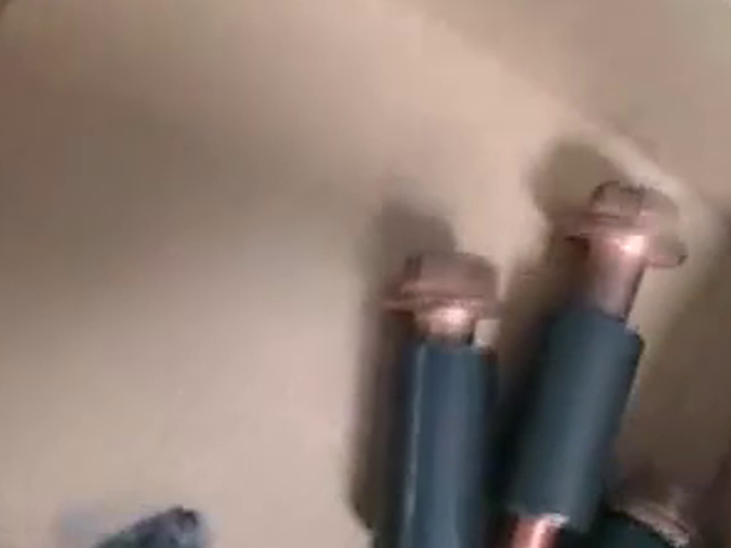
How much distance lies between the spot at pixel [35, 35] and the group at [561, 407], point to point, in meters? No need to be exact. Just about 0.11 m.
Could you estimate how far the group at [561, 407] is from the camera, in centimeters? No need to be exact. Roughly 19 cm from the viewpoint.
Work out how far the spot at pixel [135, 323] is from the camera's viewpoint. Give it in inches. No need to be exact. Depth: 8 in.
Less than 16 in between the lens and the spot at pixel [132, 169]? Yes
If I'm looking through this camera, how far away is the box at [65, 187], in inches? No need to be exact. Depth: 8 in.
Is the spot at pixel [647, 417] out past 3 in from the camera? Yes
